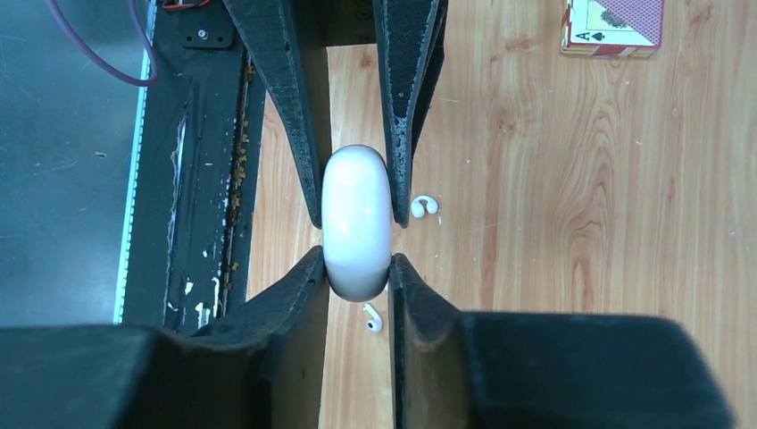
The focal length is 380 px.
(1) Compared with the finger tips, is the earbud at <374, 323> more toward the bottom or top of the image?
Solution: The earbud at <374, 323> is nearer the bottom of the image than the finger tips.
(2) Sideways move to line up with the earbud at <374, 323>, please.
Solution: Roughly 0.2 inches right.
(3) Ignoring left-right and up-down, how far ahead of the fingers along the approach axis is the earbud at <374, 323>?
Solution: 3.6 inches.
